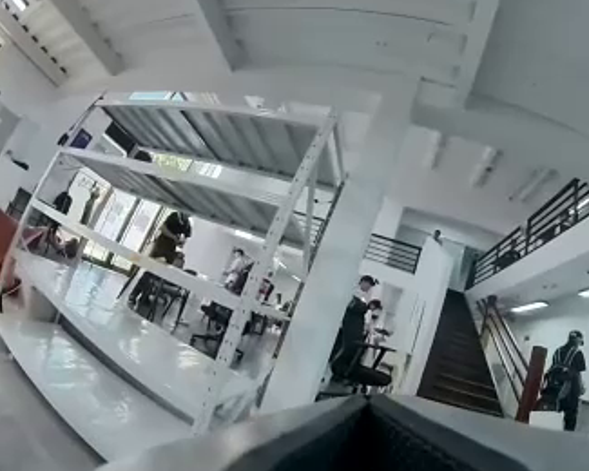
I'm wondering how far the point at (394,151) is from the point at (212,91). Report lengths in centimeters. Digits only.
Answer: 187
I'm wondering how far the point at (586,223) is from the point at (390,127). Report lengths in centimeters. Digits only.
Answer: 279
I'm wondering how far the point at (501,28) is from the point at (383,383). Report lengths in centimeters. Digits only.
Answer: 305
